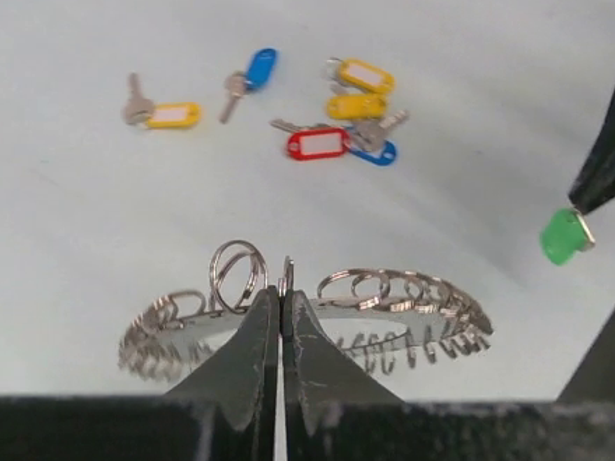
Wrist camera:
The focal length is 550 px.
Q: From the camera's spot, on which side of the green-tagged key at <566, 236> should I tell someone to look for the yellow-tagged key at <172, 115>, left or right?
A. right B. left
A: B
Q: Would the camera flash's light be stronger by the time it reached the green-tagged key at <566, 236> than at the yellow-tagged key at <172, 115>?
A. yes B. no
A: A
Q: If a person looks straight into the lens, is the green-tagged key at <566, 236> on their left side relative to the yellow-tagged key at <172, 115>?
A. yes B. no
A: A
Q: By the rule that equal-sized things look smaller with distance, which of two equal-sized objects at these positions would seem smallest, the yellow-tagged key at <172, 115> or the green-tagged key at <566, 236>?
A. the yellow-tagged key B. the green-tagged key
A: A
